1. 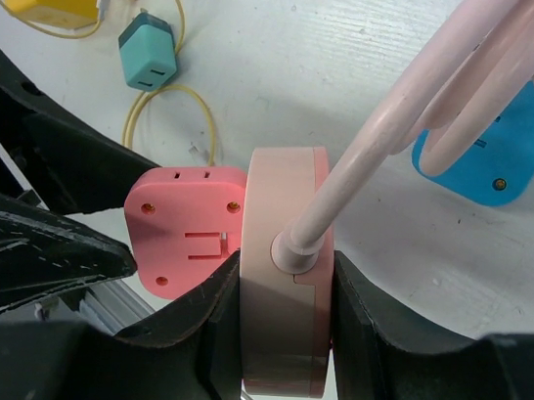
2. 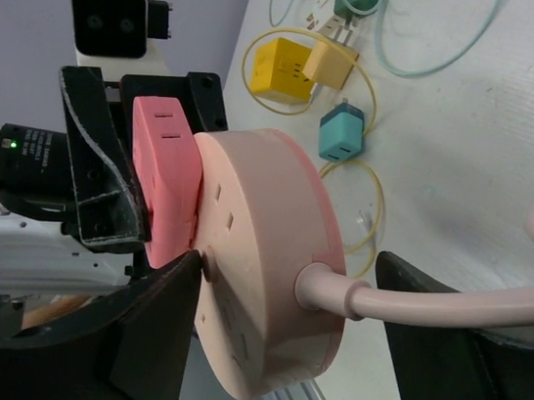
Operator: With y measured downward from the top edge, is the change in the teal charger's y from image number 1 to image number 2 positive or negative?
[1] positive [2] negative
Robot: [1] positive
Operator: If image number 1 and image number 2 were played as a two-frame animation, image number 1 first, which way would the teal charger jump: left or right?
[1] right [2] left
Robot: [1] right
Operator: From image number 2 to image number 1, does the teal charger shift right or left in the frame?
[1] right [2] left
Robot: [2] left
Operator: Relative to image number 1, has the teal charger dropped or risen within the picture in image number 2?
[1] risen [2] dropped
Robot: [2] dropped
